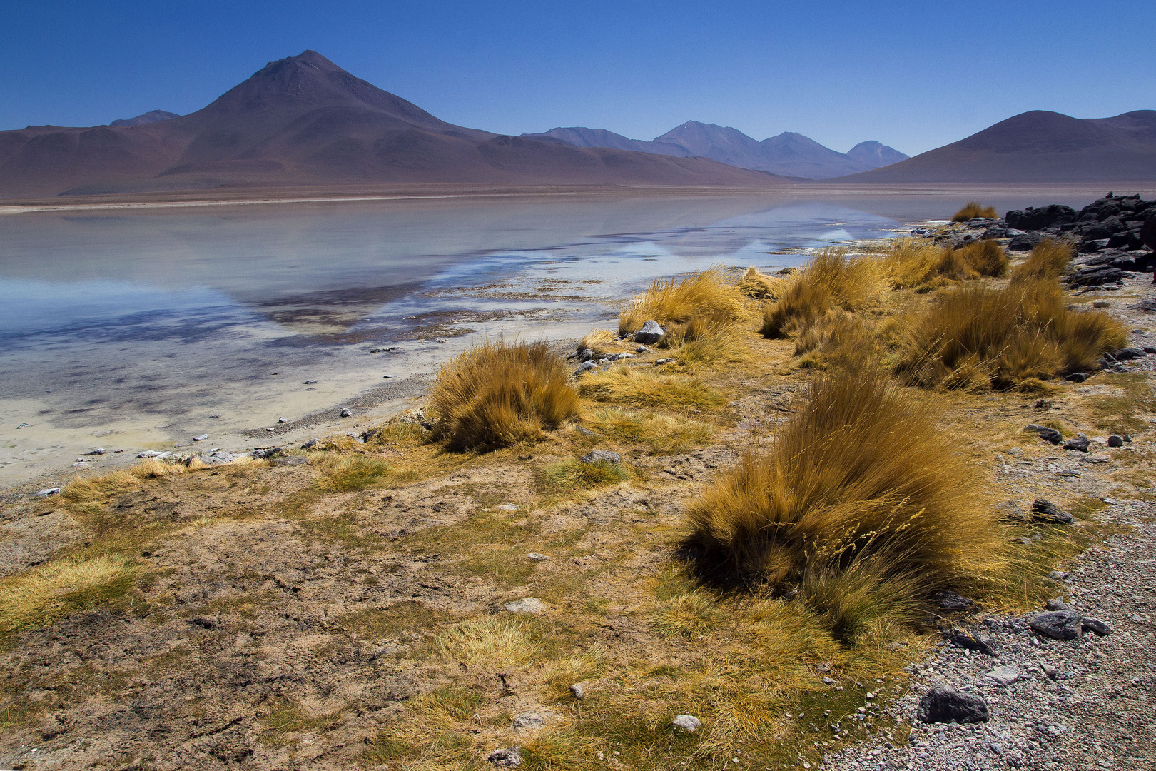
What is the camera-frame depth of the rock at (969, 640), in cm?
239.5
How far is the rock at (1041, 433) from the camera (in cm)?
414.1
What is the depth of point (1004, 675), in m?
2.221
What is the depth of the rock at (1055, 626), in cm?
238.7
